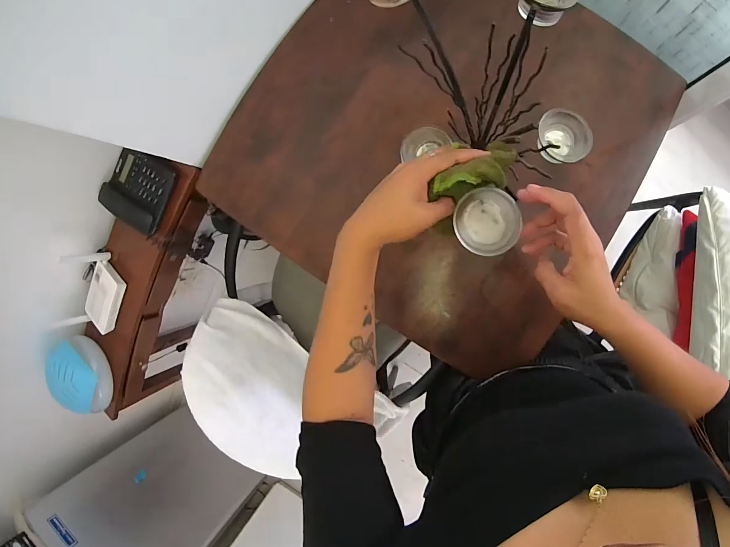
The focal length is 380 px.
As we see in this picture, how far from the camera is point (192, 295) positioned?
1281 millimetres

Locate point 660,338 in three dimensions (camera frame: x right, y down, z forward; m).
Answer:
(0.275, 0.063, 0.270)

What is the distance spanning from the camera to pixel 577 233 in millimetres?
271

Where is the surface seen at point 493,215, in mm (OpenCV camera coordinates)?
(121, -56, 340)

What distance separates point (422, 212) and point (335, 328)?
13.6 centimetres

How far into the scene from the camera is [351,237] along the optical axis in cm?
34.4

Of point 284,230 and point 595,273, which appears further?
point 284,230

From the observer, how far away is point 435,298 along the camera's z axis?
2.060 ft

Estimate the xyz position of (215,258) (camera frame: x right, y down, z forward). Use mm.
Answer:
(-532, -54, 1258)

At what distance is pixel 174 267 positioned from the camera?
820 mm

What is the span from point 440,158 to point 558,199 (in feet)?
0.383

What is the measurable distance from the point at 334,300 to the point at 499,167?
198mm

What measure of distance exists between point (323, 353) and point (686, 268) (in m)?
0.745

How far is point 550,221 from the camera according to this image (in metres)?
0.321

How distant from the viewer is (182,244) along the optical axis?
0.810 m

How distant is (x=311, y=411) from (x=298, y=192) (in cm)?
40.7

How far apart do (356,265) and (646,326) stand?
0.278 m

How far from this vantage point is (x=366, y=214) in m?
0.338

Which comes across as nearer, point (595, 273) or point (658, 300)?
point (595, 273)

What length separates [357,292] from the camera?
351 millimetres
